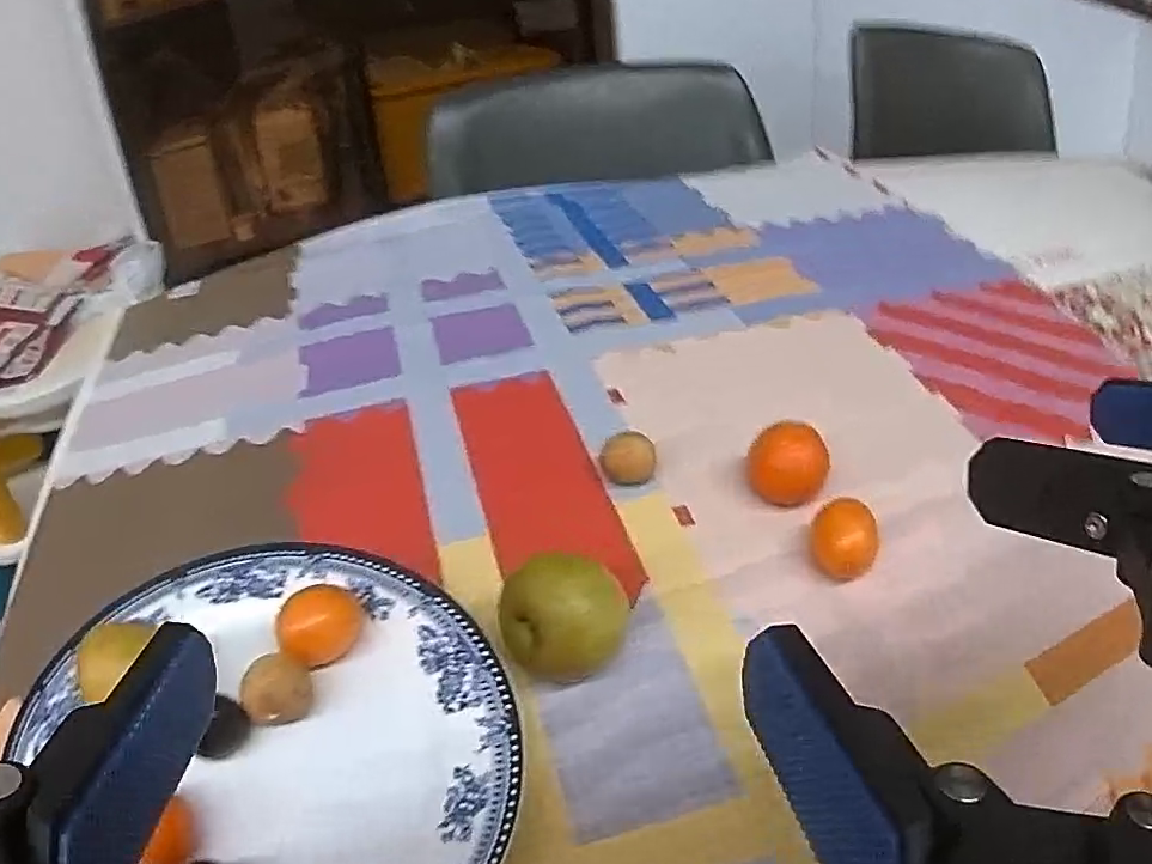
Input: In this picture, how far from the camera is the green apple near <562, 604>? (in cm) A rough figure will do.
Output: 25 centimetres
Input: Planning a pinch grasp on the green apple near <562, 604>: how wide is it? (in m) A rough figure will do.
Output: 0.05 metres
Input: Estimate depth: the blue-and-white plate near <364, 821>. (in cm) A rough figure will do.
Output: 23 centimetres
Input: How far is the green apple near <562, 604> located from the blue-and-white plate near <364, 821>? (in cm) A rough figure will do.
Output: 10 centimetres
